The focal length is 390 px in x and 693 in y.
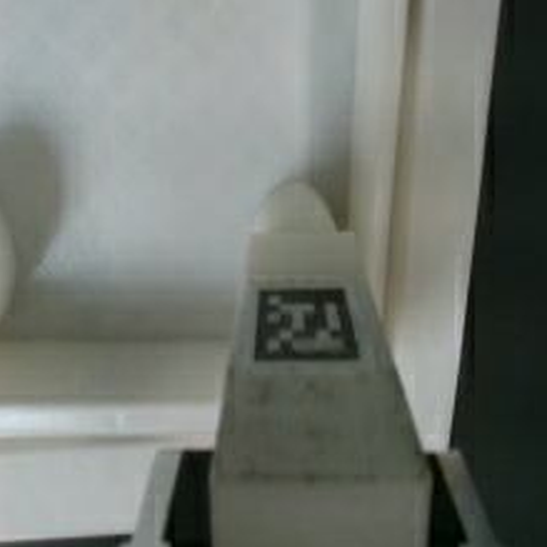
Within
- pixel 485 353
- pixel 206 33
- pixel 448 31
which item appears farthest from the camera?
pixel 485 353

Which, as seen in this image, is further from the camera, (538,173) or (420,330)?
(538,173)

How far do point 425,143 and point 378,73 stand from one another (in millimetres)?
18

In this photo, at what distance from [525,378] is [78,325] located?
7.04 inches

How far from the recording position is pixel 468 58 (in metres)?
0.108

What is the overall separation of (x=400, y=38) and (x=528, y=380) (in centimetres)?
11.2

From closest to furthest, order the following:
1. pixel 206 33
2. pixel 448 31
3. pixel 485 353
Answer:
pixel 448 31 < pixel 206 33 < pixel 485 353

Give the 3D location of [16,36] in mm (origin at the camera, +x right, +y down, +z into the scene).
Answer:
(-81, -42, 125)

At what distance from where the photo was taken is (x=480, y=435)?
0.170 m

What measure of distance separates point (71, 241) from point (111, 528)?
0.058 meters

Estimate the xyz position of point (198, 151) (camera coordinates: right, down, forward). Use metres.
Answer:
(-0.026, -0.024, 0.135)

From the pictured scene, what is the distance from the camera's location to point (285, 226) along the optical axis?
12.6 centimetres

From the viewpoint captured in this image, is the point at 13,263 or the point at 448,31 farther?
the point at 13,263

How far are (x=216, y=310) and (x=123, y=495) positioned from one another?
4.7 cm

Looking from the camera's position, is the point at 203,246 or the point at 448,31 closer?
the point at 448,31

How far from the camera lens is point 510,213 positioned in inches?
5.85

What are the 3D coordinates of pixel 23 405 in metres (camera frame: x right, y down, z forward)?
(-0.079, 0.023, 0.126)

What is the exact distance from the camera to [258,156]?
0.137 meters

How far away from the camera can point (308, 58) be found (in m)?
0.131

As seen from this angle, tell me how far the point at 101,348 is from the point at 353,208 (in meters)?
0.095

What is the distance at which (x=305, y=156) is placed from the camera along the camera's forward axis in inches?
5.42

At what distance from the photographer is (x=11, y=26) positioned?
12.4 cm

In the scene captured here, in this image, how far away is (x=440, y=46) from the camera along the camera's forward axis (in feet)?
0.351
